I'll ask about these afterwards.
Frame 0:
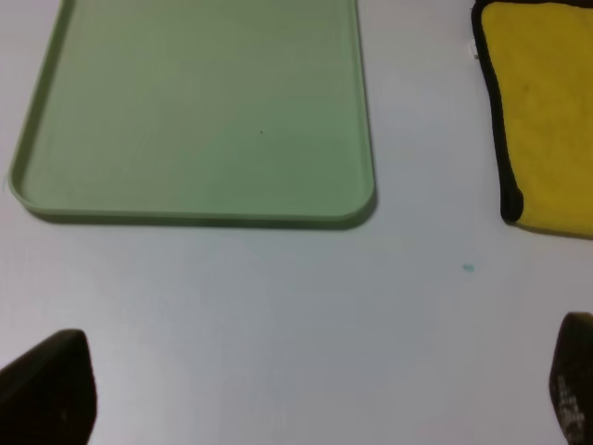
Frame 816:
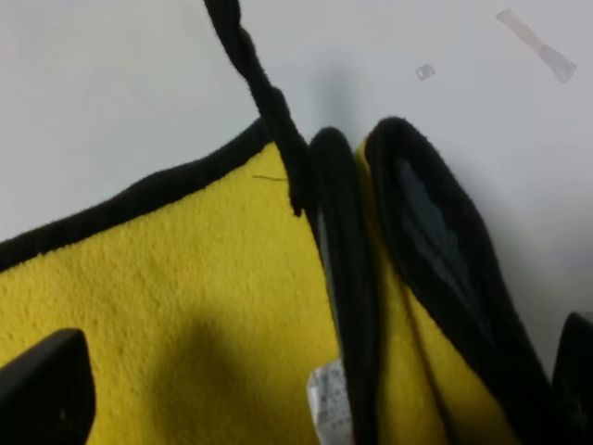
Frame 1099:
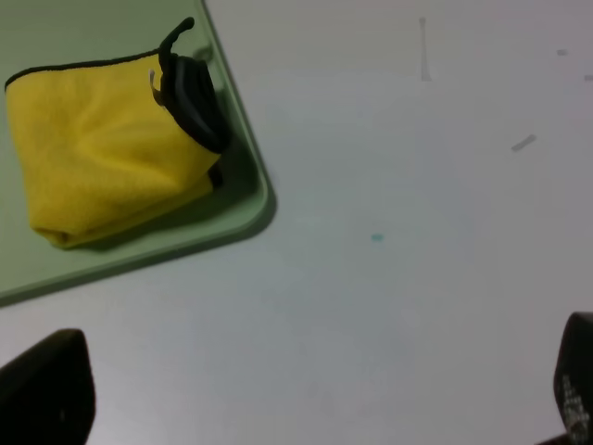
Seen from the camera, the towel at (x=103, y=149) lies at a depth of 38 centimeters.
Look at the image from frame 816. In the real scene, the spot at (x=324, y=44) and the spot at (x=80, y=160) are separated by 11 centimeters, point to point.
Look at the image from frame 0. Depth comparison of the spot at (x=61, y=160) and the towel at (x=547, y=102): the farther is the towel at (x=547, y=102).
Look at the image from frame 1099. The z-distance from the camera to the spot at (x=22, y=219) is 42 centimeters.
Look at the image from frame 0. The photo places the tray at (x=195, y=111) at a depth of 46 centimeters.
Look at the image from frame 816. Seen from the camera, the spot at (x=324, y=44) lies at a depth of 23 centimeters.
